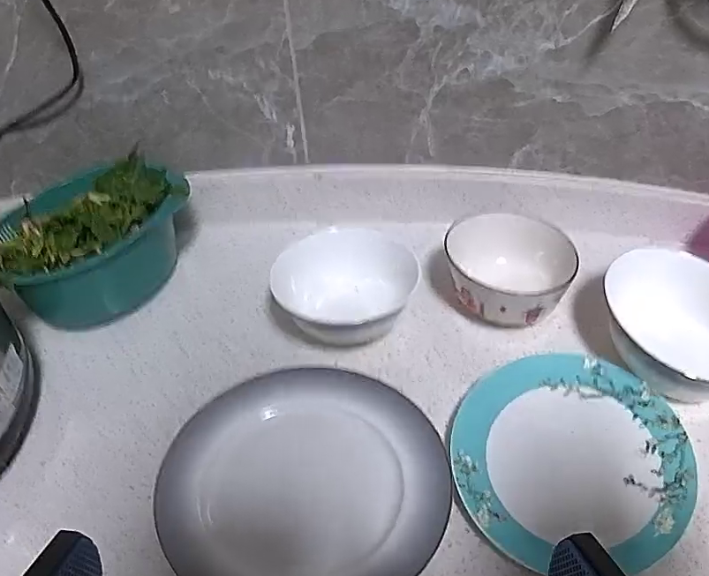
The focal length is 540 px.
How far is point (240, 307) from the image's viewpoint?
0.499 meters

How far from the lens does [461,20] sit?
1.476 feet

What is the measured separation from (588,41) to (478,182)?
18.8cm

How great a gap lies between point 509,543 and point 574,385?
15.2 centimetres

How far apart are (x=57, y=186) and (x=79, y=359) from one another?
21.8 centimetres

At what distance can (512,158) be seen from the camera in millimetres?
538

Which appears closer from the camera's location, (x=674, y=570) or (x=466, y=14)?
(x=674, y=570)

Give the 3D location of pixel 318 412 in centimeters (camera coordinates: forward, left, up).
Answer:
(40.1, 2.7, -9.3)

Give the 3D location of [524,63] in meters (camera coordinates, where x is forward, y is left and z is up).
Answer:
(0.470, -0.160, 0.218)

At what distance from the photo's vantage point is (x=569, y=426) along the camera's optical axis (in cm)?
37.6

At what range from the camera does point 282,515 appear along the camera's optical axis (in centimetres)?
33.3

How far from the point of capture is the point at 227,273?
0.538 m

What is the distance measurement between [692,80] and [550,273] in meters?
0.264

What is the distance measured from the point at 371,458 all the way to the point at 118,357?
9.88 inches

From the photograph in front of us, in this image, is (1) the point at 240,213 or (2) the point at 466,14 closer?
(2) the point at 466,14

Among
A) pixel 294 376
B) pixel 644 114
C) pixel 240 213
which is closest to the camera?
pixel 294 376

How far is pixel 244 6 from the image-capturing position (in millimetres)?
452

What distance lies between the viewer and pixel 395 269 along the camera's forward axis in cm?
47.2

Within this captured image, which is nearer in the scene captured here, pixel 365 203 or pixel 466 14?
pixel 466 14

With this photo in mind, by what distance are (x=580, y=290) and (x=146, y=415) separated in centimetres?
41.0

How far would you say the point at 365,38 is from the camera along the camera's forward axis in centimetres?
47.0

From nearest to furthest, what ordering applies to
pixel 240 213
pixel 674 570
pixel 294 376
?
pixel 674 570 < pixel 294 376 < pixel 240 213

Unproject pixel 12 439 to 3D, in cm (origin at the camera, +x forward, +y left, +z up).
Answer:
(36.5, 27.6, -11.2)
